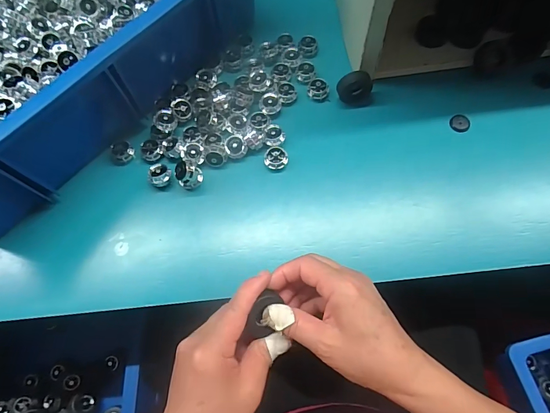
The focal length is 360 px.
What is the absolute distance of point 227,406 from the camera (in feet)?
0.835

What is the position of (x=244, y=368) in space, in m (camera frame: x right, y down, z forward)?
(-0.023, 0.123, 0.274)

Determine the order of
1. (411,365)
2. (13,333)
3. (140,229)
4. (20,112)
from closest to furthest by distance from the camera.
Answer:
(411,365) < (20,112) < (140,229) < (13,333)

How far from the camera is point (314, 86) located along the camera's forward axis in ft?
1.380

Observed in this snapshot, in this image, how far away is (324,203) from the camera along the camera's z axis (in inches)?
14.72

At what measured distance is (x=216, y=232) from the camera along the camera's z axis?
36.6 cm

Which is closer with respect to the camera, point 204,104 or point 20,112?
point 20,112

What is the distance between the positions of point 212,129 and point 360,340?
264 mm

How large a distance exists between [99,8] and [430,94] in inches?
15.77

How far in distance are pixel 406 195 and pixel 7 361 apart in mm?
628

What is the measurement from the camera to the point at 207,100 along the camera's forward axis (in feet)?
1.357

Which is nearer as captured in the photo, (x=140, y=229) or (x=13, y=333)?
(x=140, y=229)

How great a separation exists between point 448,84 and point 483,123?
2.49 inches

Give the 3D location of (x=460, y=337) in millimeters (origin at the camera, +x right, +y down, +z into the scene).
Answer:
(227, 160, 440)

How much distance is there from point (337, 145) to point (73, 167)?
0.291 m

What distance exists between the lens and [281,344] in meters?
0.295

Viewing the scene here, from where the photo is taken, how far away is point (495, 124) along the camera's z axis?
1.345 ft

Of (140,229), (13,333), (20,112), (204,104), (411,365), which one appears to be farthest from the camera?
(13,333)

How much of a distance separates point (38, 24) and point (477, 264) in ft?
1.760

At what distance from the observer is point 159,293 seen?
1.123 feet

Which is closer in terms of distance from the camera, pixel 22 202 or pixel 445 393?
pixel 445 393

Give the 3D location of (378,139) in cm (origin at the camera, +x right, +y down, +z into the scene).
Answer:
(11.6, -7.5, 40.2)

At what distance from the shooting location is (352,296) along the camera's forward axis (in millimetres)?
263
